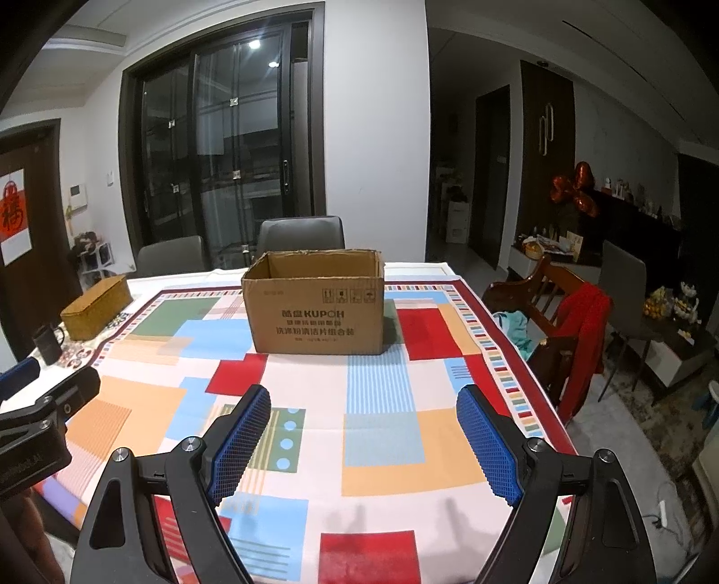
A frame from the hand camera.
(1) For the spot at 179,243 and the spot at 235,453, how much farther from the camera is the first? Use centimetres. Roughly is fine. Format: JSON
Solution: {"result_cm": 86}
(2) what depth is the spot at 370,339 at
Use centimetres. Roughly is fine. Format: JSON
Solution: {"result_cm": 46}
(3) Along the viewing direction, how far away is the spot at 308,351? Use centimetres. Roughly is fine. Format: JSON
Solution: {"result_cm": 47}
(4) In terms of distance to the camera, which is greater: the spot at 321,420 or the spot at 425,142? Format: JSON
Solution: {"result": "spot at 425,142"}
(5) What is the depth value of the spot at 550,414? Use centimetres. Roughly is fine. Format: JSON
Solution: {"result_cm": 33}
